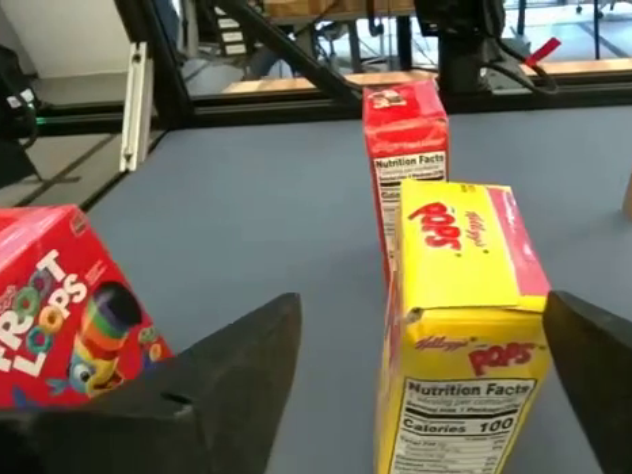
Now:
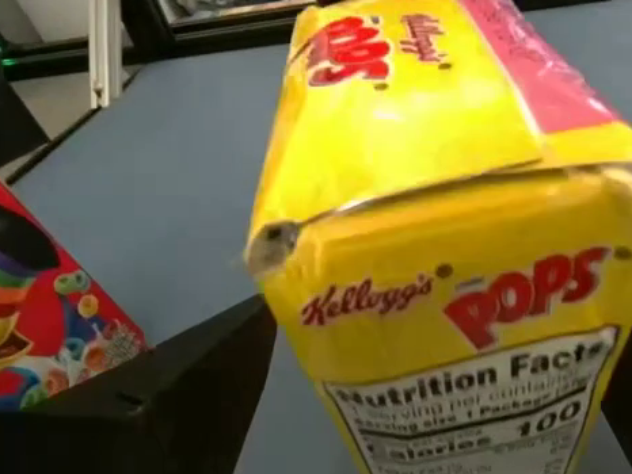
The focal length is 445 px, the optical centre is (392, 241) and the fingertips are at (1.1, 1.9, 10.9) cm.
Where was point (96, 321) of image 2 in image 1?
[158, 362]
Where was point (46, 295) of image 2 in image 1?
[133, 344]
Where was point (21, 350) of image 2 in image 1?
[117, 383]
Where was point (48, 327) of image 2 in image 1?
[132, 366]
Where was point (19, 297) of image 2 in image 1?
[120, 345]
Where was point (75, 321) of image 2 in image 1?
[146, 362]
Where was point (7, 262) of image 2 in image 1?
[116, 321]
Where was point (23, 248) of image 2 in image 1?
[125, 311]
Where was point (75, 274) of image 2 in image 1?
[149, 328]
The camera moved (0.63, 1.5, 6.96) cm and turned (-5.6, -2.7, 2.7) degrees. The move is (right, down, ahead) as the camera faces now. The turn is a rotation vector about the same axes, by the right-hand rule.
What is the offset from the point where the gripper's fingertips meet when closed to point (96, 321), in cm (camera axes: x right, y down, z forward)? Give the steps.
Same point in image 1: (158, 362)
Lens distortion: small
With the camera's turn undone = (158, 362) rotated by (5.6, 2.7, -2.7) degrees = (194, 324)
Parallax in x = 194 - 96 = 98 px
Pixels from centre = 194 - 392 = -198 px
Depth = (focal length × move right - pixels from centre × move ahead) / parallax = (445 × 0.63 - (-198) × 6.96) / 98 = (280.35 - (-1378.08)) / 98 = 1658.43 / 98 = 16.9 cm
Right of the camera ≈ -11.4 cm
Down from the camera ≈ 3.1 cm
Offset = (right, down, depth) - fingertips = (-11.4, 3.1, 16.9) - (1.1, 1.9, 10.9) = (-12.5, 1.2, 6.0) cm
Would the fingertips close on that exact spot? no
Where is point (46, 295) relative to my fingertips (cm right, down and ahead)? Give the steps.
Same point in image 1: (133, 344)
Lens distortion: small
With the camera's turn undone = (133, 344) rotated by (5.6, 2.7, -2.7) degrees = (169, 308)
Parallax in x = 169 - 46 = 123 px
Pixels from centre = 169 - 392 = -223 px
Depth = (focal length × move right - pixels from centre × move ahead) / parallax = (445 × 0.63 - (-223) × 6.96) / 123 = (280.35 - (-1552.08)) / 123 = 1832.43 / 123 = 14.9 cm
Right of the camera = (x - centre x) × depth / focal length = (46 - 392) × 14.9 / 445 = -11.6 cm
Down from the camera = (y - centre y) × depth / focal length = (295 - 241) × 14.9 / 445 = 1.8 cm
Offset = (right, down, depth) - fingertips = (-11.6, 1.8, 14.9) - (1.1, 1.9, 10.9) = (-12.7, -0.1, 4.0) cm
Would the fingertips close on that exact spot? no
